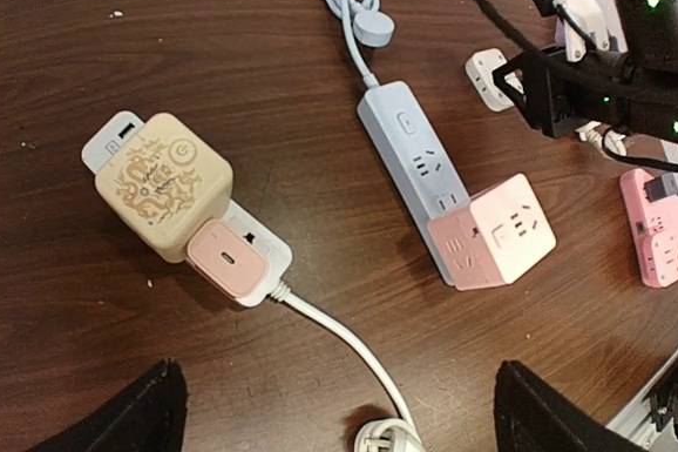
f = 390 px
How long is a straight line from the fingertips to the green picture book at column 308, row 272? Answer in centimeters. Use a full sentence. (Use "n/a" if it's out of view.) n/a
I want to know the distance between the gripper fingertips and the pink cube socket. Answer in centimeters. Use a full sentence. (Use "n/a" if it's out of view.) Measured from the fingertips, the pink cube socket is 17.4 cm away.
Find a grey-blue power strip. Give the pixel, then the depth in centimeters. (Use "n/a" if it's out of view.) column 414, row 148, 30.7 cm
